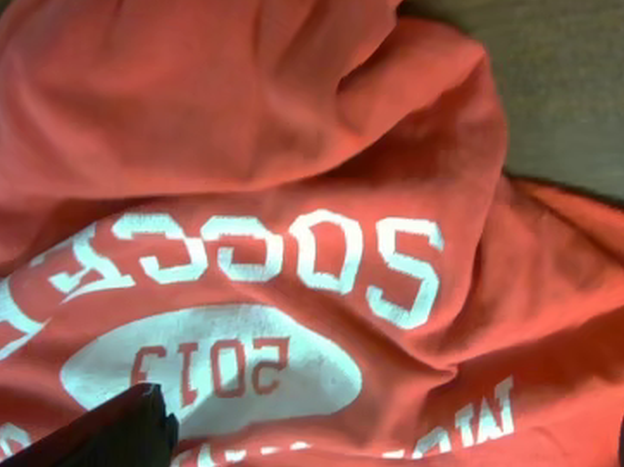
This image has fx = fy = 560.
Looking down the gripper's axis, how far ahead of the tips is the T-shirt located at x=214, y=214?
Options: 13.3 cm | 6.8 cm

13.3 cm

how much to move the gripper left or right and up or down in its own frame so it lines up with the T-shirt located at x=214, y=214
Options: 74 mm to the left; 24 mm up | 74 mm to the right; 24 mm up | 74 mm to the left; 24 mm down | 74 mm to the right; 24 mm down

74 mm to the left; 24 mm down

